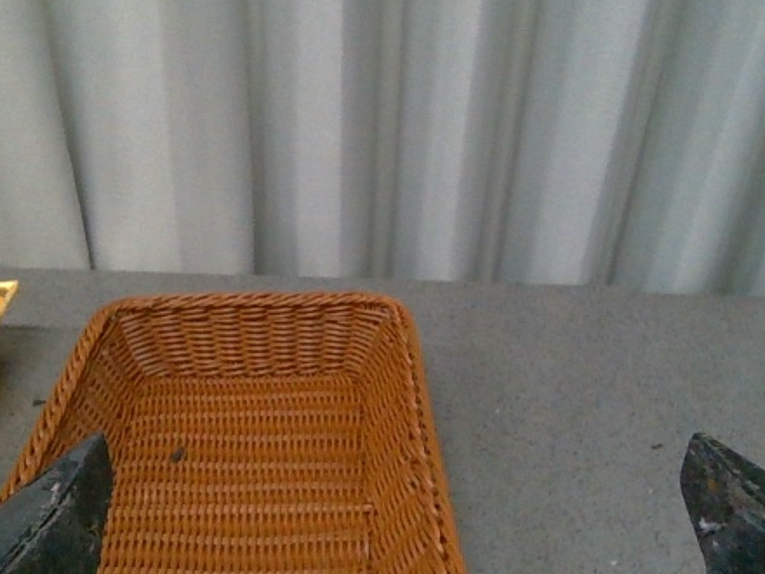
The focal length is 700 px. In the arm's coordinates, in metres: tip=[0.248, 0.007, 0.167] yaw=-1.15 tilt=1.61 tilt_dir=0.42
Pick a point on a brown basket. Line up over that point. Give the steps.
Brown basket: pixel (284, 566)
Where the gripper would land: below the picture
Error right in the picture: about -0.037 m
Error up in the picture: about 0.201 m
Picture right, in the arm's axes = (cos(yaw), sin(yaw)) = (cos(-1.15), sin(-1.15)) = (0.408, -0.913)
Picture up, in the arm's axes = (-sin(yaw), cos(yaw)) = (0.913, 0.408)
Move = error right * picture right + error up * picture up = -0.037 * (0.408, -0.913) + 0.201 * (0.913, 0.408) = (0.168, 0.116) m
New position = tip + move = (0.248, 0.007) + (0.168, 0.116) = (0.416, 0.123) m
Length of the move = sqrt(0.168^2 + 0.116^2) = 0.204 m
Lined up already (within 0.02 m)? 0.204 >= 0.02, so no
